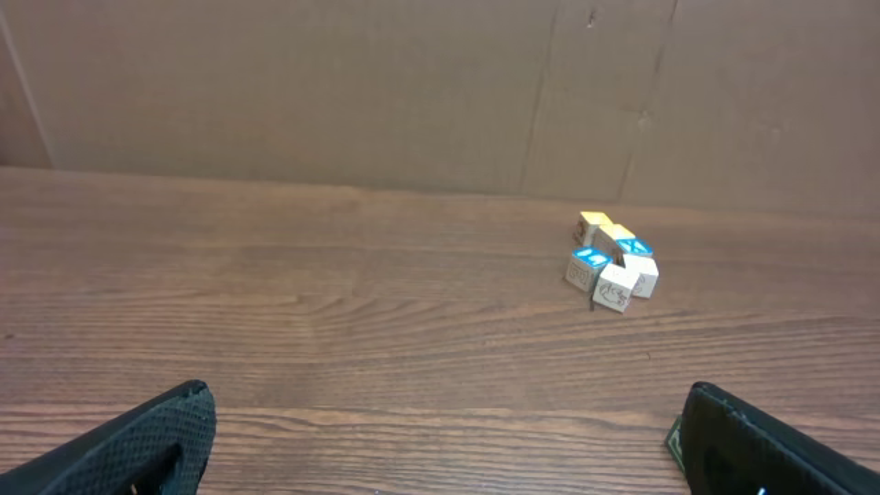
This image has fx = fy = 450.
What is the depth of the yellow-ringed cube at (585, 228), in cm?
50.8
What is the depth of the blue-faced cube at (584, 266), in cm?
43.9
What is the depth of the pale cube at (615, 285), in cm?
41.7
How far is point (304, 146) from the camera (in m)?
0.591
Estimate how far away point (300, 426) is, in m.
0.278
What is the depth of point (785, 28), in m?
0.545
